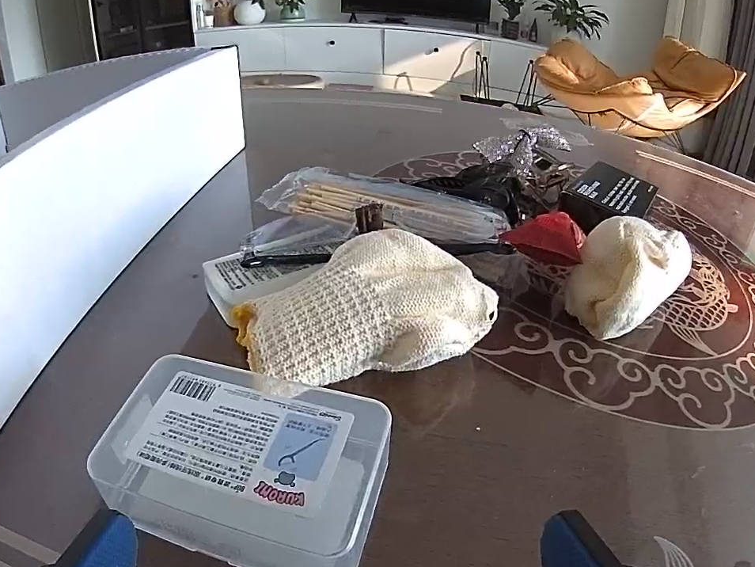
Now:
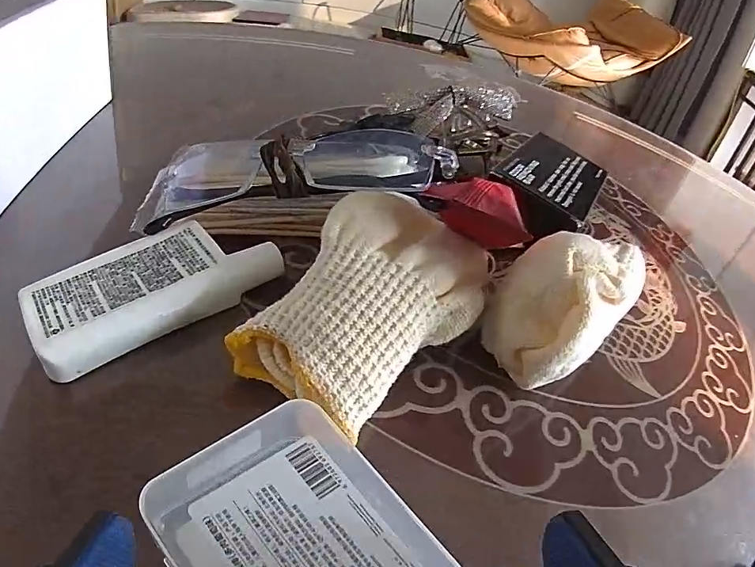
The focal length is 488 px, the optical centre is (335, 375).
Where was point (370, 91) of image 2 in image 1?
[461, 140]
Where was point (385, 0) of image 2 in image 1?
[461, 67]
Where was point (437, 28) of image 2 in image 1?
[512, 91]
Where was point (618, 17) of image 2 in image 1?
[677, 63]
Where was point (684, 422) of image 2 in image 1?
[740, 375]
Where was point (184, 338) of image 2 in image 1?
hidden
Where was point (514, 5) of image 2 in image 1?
[581, 62]
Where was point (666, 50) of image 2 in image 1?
[725, 89]
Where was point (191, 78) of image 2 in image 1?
[309, 133]
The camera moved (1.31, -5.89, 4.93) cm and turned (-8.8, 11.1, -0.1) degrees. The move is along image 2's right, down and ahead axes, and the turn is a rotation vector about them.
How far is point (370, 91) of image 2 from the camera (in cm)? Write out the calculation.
In image 1: (461, 140)
Lens distortion: too large to triangulate
Depth by eye: about 35.5 cm
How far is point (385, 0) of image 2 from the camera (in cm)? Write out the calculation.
In image 1: (461, 67)
Lens distortion: too large to triangulate
Depth by eye: about 204.7 cm
